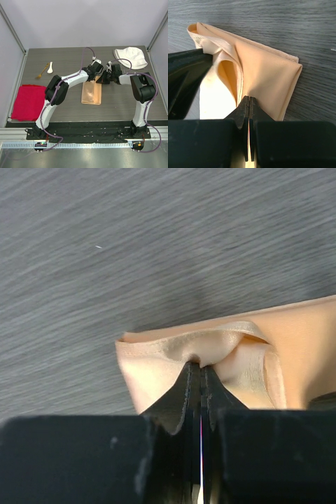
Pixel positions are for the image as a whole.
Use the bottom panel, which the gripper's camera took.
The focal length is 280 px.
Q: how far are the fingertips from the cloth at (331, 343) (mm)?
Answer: The distance separating the cloth at (331, 343) from the fingertips is 72 mm.
